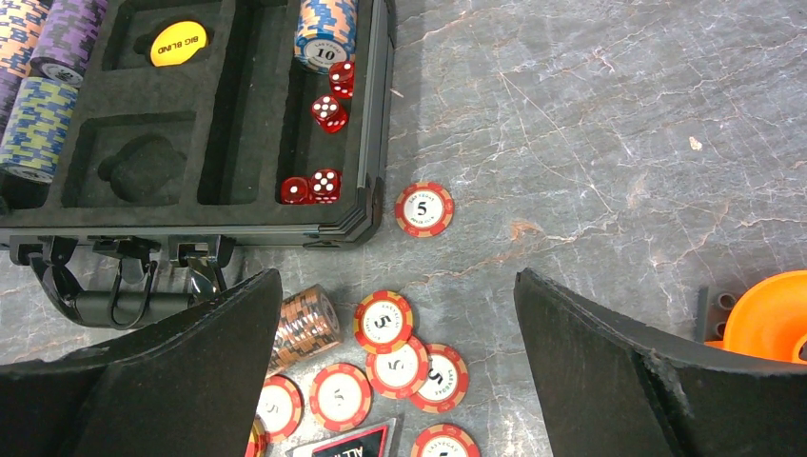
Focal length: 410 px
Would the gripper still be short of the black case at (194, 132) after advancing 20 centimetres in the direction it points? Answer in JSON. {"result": false}
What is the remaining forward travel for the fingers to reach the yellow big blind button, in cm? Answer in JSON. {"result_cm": 23.6}
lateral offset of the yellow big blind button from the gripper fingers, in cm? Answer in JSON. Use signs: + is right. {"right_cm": -17.2}
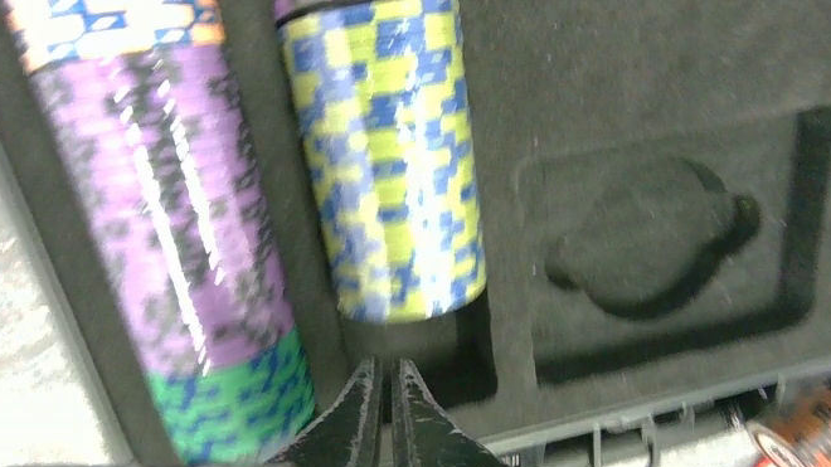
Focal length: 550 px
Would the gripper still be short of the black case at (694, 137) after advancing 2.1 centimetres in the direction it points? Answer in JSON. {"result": true}
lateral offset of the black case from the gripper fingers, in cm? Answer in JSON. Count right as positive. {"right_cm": 8.7}
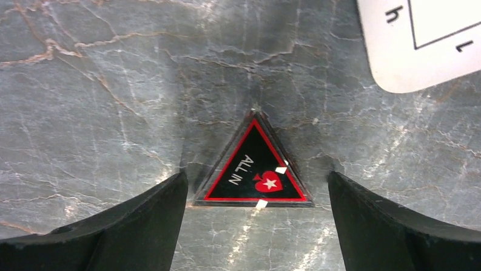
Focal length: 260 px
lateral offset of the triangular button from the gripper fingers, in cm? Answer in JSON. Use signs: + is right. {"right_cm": -0.3}
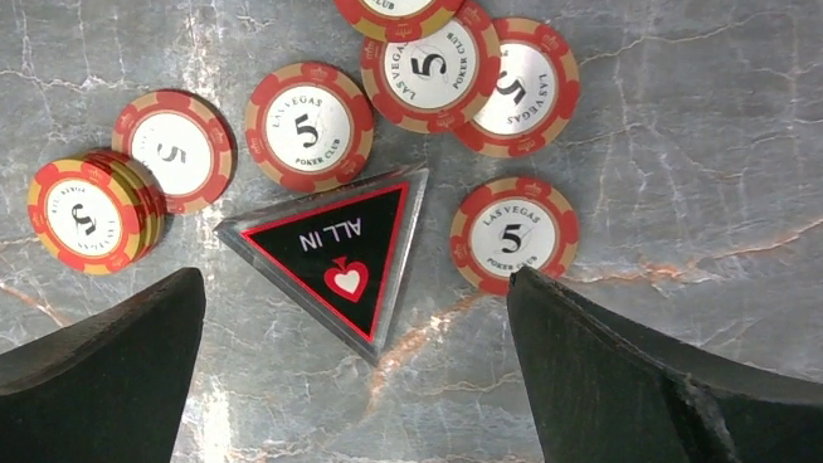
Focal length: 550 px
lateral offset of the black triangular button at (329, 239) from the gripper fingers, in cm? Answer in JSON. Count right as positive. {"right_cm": -0.9}
